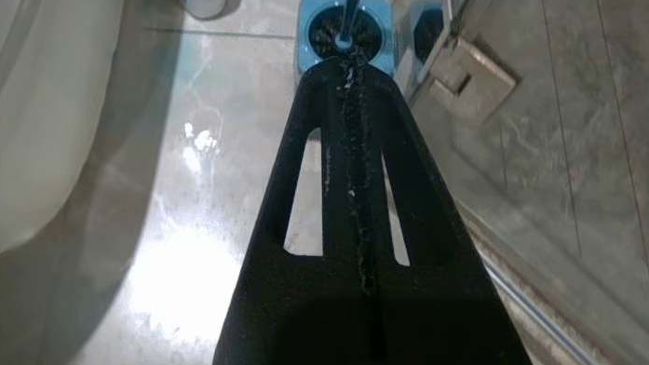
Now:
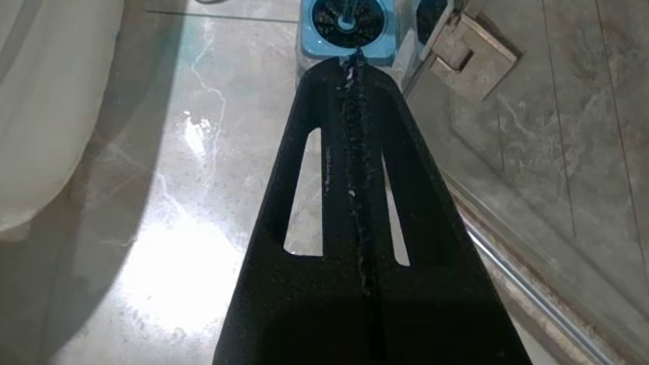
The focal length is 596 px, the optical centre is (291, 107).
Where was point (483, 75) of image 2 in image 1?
[482, 101]
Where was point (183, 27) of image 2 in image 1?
[181, 44]
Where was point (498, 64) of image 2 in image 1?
[497, 90]
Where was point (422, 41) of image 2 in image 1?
[420, 61]
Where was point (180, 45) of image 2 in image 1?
[177, 62]
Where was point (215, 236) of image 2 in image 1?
[213, 258]
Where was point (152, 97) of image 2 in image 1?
[149, 116]
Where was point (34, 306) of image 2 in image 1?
[30, 332]
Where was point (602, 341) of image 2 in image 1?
[610, 364]
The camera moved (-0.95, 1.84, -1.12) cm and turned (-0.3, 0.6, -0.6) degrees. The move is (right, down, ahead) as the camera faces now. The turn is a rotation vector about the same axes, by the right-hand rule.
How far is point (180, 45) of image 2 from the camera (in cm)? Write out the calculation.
Same point in image 1: (177, 62)
Lens distortion: small
Without the rotation = (177, 62) rotated by (0.3, -0.6, 0.6) degrees = (171, 58)
Shift in y = 58 - 45 = 13 px
Pixels from centre = 58 - 107 = -49 px
Depth = (focal length * move down - pixels from centre * move ahead) / shift = (596 * 1.84 - (-49) * (-1.12)) / 13 = (1096.64 - 54.88) / 13 = 1041.76 / 13 = 80.1 cm
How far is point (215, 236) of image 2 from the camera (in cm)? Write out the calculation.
Same point in image 1: (213, 258)
Lens distortion: small
Without the rotation = (213, 258) rotated by (0.3, -0.6, 0.6) degrees = (205, 254)
Shift in y = 254 - 236 = 18 px
Pixels from centre = 254 - 107 = 147 px
Depth = (focal length * move down - pixels from centre * move ahead) / shift = (596 * 1.84 - 147 * (-1.12)) / 18 = (1096.64 - (-164.64)) / 18 = 1261.28 / 18 = 70.1 cm
